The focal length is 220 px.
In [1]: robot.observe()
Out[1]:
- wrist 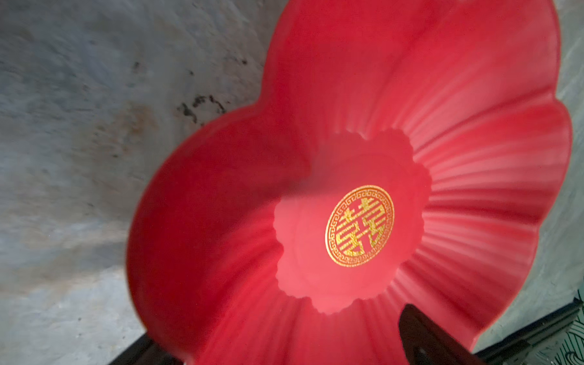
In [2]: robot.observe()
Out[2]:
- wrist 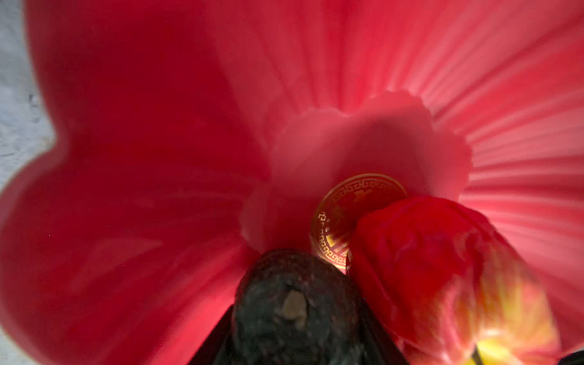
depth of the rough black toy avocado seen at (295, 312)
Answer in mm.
~66 millimetres
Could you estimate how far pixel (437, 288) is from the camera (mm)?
~72 millimetres
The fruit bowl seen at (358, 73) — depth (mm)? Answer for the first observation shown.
~114 millimetres
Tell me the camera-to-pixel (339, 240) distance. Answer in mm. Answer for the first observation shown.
~156 millimetres
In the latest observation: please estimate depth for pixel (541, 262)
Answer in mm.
~108 millimetres
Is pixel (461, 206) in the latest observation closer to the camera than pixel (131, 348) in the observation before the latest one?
No
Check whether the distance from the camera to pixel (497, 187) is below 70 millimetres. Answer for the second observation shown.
No
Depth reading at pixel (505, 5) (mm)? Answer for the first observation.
~100 millimetres
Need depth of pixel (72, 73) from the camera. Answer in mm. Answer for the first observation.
~88 millimetres
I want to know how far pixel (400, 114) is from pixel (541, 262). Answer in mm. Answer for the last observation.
~107 millimetres
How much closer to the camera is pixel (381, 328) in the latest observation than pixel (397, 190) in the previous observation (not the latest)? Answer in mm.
96 millimetres
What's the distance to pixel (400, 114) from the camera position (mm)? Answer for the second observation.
~89 millimetres
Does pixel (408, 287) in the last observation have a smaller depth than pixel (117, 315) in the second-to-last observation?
Yes
